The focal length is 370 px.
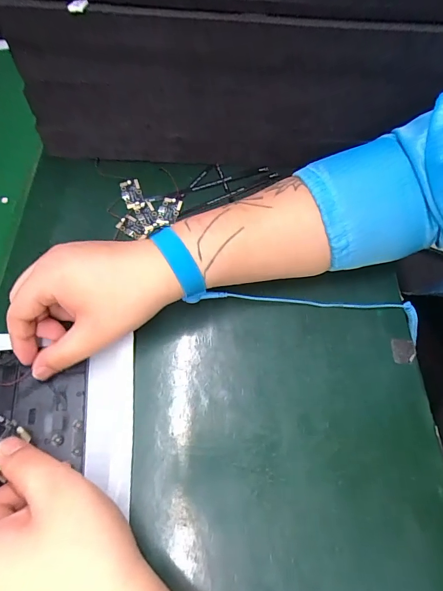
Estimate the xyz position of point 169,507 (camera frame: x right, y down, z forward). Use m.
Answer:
(-0.039, 0.159, 0.279)

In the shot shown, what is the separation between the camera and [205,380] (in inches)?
12.84

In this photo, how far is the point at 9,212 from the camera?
16.63 inches

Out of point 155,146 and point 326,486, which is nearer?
point 326,486

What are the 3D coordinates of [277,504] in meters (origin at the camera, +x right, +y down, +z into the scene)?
(0.042, 0.158, 0.281)

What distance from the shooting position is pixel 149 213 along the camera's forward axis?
16.00 inches

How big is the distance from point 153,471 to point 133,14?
374mm

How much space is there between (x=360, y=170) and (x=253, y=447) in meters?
0.256

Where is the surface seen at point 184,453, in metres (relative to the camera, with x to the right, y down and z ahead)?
(-0.030, 0.126, 0.297)

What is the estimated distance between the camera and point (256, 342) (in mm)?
348

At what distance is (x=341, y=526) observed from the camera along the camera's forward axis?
277mm

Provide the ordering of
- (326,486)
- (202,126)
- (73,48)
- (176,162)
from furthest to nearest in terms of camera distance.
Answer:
1. (176,162)
2. (202,126)
3. (73,48)
4. (326,486)

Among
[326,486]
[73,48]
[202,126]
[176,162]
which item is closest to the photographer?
[326,486]

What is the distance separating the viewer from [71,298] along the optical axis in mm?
284

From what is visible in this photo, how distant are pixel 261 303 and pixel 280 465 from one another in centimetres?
14.3

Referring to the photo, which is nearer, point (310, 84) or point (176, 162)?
point (310, 84)

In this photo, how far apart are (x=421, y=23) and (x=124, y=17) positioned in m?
0.249

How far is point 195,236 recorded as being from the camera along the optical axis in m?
0.310

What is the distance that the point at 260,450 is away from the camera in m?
0.301

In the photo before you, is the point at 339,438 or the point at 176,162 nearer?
the point at 339,438

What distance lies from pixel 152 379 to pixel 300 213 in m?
0.192

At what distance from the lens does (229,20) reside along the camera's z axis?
313mm

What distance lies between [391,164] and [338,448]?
249 mm
